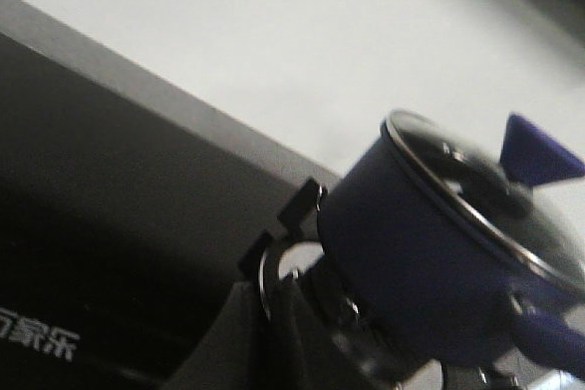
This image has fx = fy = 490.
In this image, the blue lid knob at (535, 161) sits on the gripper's right.
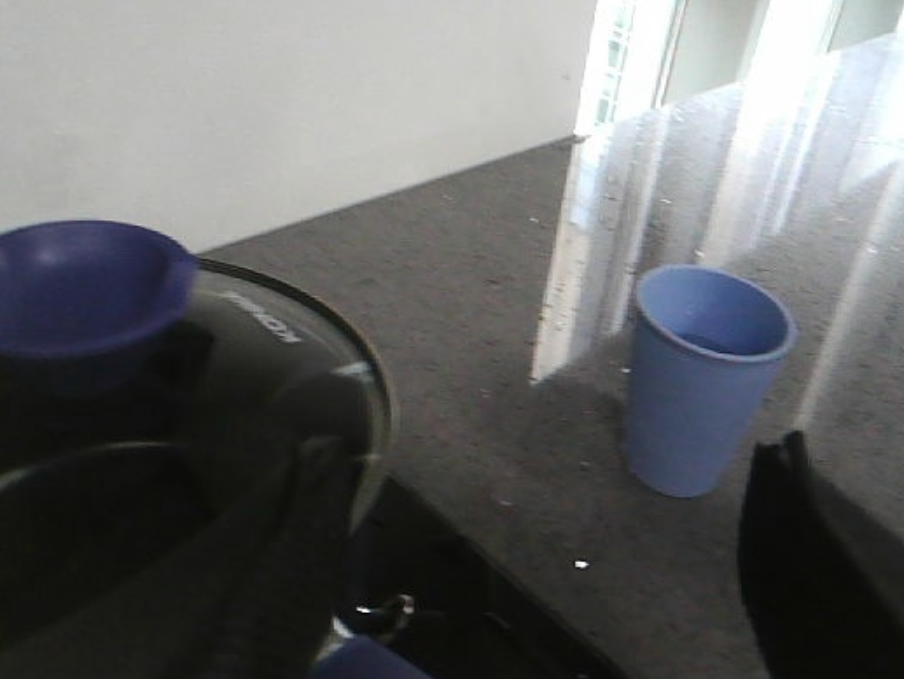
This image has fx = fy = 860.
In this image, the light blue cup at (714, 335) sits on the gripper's right.
